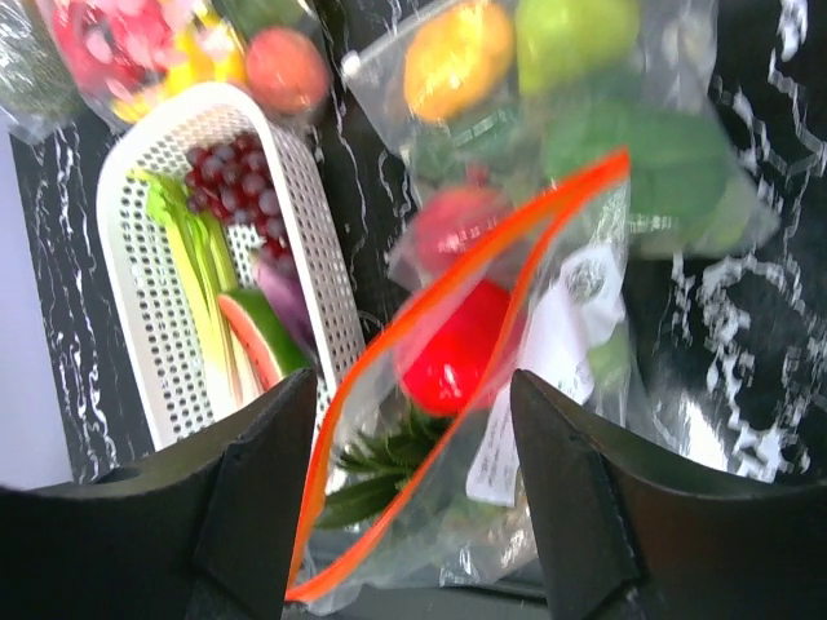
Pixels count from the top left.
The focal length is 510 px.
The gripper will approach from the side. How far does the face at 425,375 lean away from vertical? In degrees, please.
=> 79
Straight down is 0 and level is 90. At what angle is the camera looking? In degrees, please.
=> 30
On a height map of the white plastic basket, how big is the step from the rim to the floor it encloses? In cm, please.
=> 8.2
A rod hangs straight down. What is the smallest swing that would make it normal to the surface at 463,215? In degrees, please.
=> 24
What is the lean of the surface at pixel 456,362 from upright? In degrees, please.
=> 68
